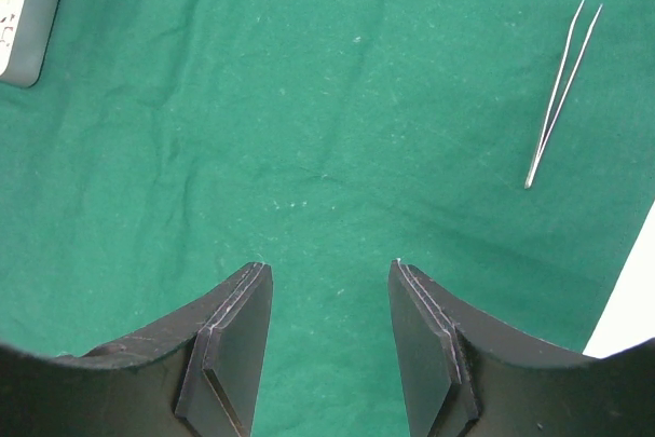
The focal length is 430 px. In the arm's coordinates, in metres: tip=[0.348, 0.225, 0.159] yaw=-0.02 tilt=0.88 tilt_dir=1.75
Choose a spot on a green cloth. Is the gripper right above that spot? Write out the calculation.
Green cloth: pixel (324, 118)
Where the gripper would land: (375, 238)
Offset right in the image ≈ -0.038 m
Offset up in the image ≈ 0.085 m
Image right, in the arm's axes = (cos(yaw), sin(yaw)) = (cos(-0.02), sin(-0.02)) = (1.000, -0.020)
Image up, in the arm's axes = (-sin(yaw), cos(yaw)) = (0.020, 1.000)
Move = offset right · image right + offset up · image up = -0.038 · (1.000, -0.020) + 0.085 · (0.020, 1.000) = (-0.036, 0.086) m
Target = tip + move = (0.348, 0.225) + (-0.036, 0.086) = (0.312, 0.311) m
Distance to move = √((-0.036)² + 0.086²) = 0.093 m
Lined up (within 0.02 m)? 0.093 ≥ 0.02, so no
